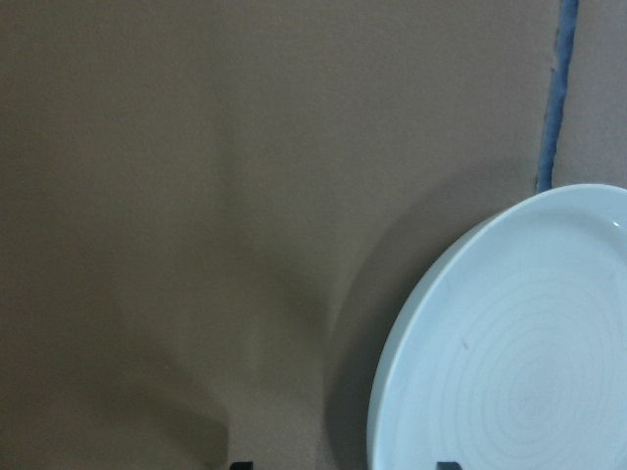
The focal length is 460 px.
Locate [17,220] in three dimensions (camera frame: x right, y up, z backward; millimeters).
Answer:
(-83, 5, -127)

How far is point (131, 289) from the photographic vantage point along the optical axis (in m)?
0.140

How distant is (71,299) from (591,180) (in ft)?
0.705

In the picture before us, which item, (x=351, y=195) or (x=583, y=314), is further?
(x=583, y=314)

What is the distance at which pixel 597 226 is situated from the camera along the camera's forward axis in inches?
7.95

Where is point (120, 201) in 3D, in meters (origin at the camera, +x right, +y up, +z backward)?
(-0.058, 0.011, -0.136)

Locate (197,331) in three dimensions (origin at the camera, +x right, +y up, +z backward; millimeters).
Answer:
(-38, -31, -149)

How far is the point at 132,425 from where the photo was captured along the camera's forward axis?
145mm

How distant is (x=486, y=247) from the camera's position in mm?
181

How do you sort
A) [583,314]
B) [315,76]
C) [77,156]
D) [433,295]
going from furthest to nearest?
[583,314] > [433,295] > [315,76] > [77,156]

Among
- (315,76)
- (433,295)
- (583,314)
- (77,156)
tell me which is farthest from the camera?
(583,314)

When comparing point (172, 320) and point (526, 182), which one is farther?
point (526, 182)

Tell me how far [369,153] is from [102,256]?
0.311 feet

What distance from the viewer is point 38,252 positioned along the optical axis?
0.130 meters

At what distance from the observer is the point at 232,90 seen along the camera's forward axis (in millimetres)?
144

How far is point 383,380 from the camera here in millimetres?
164

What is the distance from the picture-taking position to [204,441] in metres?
0.154

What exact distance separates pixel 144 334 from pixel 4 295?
0.131 ft

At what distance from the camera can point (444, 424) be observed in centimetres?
18.7

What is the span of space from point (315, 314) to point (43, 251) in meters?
0.088

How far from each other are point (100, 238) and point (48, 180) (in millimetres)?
21

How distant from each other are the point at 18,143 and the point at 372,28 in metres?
0.117

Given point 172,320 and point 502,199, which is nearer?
point 172,320
